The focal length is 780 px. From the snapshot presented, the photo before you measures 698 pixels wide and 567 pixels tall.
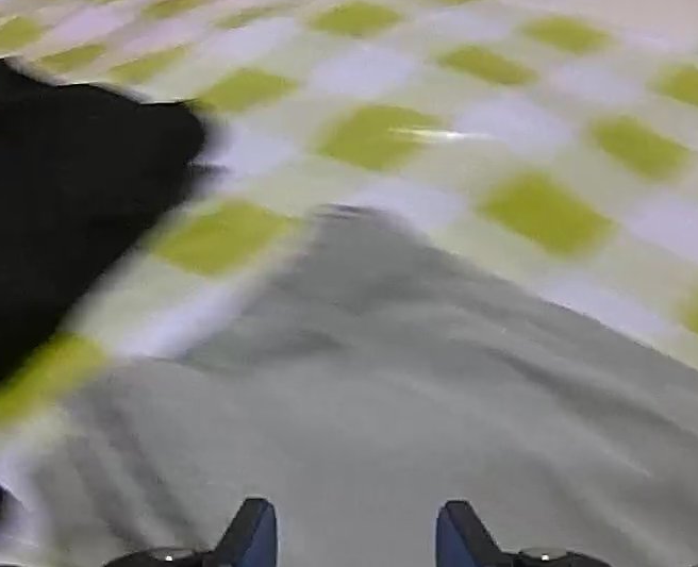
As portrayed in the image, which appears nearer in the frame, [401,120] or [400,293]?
[400,293]

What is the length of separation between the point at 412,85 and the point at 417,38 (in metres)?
0.070

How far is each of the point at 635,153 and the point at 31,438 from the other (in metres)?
0.357

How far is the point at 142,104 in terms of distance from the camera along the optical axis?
43.6 centimetres

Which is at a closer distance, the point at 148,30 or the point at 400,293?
the point at 400,293

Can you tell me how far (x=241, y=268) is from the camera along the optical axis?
358mm

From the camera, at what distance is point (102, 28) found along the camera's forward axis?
665 millimetres

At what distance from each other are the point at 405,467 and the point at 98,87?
30.9 centimetres

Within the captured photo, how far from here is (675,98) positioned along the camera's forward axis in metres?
0.499

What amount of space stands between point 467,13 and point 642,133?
194 mm

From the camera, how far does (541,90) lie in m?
0.488

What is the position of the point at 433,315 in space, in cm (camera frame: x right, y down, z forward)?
(3.1, 1.2, 29.4)

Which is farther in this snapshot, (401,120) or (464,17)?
(464,17)

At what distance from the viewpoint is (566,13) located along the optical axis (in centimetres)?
61.5

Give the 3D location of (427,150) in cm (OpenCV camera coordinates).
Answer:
(4.2, -7.1, 42.1)

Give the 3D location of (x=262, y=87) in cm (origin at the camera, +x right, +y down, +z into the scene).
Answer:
(-5.6, -12.7, 50.4)

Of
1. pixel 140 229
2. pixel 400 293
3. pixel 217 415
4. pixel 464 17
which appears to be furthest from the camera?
pixel 464 17

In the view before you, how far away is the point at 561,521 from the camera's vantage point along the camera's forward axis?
23.2cm

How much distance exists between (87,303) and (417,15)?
34.4cm

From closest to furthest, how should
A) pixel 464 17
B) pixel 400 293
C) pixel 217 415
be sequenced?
pixel 217 415, pixel 400 293, pixel 464 17

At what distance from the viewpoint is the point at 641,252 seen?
0.366 metres

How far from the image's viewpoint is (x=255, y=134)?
46.0 cm

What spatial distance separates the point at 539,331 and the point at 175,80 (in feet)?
1.123
